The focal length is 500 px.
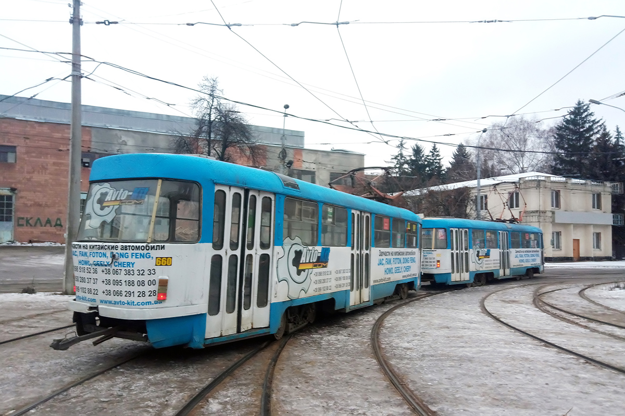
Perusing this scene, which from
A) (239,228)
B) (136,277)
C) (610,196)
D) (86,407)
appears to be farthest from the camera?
(610,196)

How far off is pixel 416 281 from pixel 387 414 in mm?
11116

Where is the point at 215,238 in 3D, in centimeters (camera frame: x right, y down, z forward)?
(-129, 41, 671)

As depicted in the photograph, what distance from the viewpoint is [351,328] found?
1000 cm

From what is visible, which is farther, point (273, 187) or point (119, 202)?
point (273, 187)

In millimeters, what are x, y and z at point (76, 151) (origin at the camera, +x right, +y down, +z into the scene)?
(-6140, -1486, 13141)

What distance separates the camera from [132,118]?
150ft

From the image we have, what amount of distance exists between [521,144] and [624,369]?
2073 inches

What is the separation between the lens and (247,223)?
7.26 m

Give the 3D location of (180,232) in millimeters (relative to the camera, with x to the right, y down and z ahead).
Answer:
(-1653, 310, 6316)

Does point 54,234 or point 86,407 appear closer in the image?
point 86,407

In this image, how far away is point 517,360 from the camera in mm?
7254

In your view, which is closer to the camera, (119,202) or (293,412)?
(293,412)

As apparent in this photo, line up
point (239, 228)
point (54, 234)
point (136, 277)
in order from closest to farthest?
point (136, 277) < point (239, 228) < point (54, 234)

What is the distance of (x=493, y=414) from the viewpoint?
4.96m

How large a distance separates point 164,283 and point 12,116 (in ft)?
135

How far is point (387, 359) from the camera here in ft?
23.9

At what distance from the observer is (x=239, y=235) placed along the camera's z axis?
23.4 feet

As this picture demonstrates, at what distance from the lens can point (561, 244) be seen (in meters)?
44.3

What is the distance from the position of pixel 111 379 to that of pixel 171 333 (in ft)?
2.71

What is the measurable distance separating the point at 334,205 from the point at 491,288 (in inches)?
469

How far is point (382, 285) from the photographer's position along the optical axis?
1278 cm

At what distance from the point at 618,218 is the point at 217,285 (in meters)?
54.1
